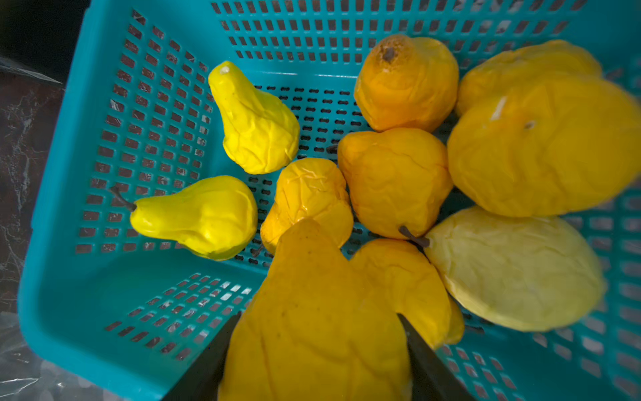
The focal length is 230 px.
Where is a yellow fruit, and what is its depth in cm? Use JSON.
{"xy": [408, 77], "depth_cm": 13.6}
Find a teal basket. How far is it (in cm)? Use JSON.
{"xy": [125, 305], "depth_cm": 15.3}
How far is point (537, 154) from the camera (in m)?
0.10
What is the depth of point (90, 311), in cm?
14.3
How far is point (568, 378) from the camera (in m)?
0.13
